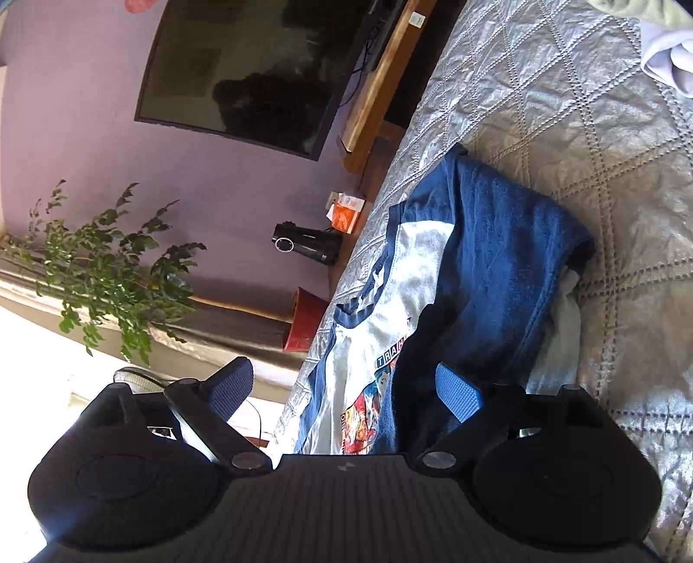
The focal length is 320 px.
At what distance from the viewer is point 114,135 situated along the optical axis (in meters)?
1.030

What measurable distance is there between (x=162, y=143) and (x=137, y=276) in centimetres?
57.0

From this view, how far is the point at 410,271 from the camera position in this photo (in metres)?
0.266

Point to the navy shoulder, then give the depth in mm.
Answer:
(498, 260), 142 mm

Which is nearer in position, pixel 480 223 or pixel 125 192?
pixel 480 223

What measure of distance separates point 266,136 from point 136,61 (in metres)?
0.790

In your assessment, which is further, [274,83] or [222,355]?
[222,355]

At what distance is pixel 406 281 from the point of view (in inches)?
10.58

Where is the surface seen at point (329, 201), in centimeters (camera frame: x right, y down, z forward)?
(-6.8, -37.4, 132.5)

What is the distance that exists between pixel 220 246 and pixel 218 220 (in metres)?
0.128

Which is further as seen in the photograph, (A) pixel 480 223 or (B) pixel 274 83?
(B) pixel 274 83

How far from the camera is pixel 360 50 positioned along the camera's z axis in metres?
0.762

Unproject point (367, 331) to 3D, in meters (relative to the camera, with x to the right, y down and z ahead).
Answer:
(0.022, 0.042, 0.328)

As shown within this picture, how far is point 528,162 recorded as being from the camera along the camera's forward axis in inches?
6.10

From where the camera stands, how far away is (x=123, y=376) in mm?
1103

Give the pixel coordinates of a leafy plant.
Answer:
(104,269)

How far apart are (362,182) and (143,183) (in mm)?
967

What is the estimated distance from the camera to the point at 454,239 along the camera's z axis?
20.1 cm

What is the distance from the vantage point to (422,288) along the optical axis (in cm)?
23.8
